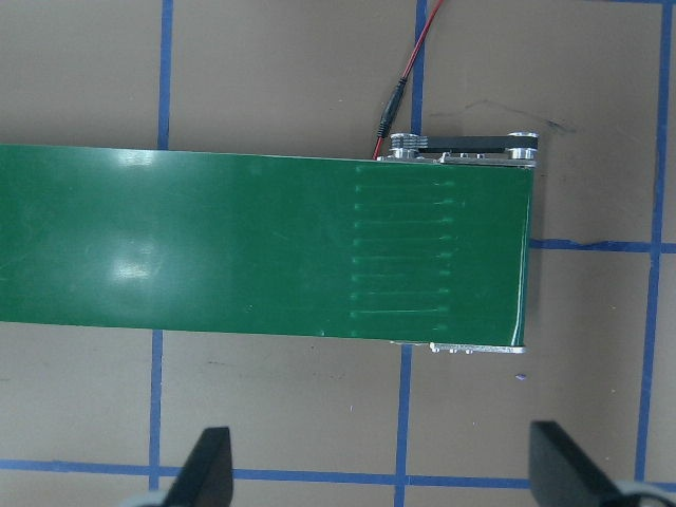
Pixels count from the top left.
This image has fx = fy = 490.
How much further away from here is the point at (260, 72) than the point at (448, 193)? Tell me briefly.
By about 6.2 cm.
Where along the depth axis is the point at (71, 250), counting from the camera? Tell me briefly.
It's about 40.8 cm away.
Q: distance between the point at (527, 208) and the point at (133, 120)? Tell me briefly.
roughly 37.2 cm
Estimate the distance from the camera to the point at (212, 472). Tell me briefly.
12.5 cm, roughly.
